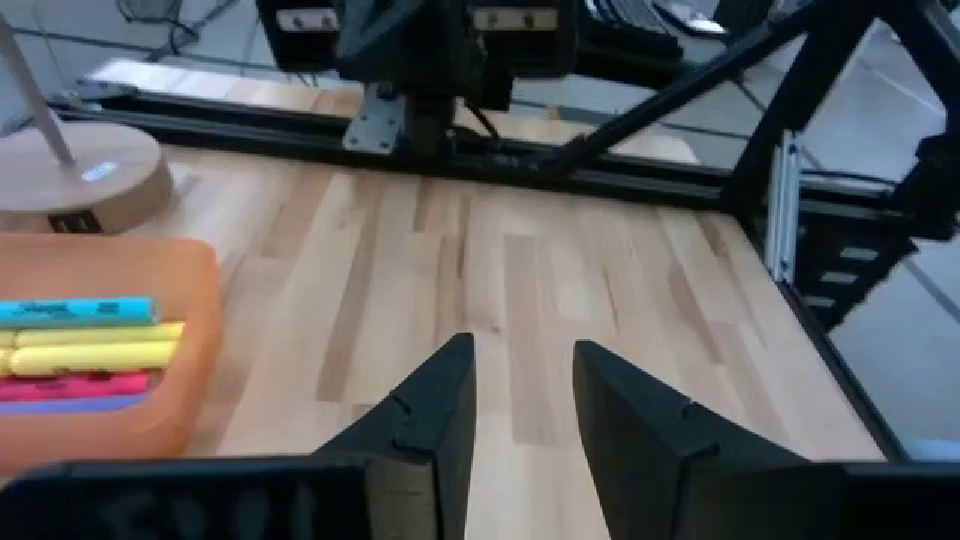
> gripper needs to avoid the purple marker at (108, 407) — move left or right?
right
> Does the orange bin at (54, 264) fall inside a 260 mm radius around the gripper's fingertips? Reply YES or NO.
NO.
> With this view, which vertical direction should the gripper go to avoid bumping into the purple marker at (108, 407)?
up
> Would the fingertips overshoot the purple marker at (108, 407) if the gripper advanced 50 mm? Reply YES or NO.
NO.
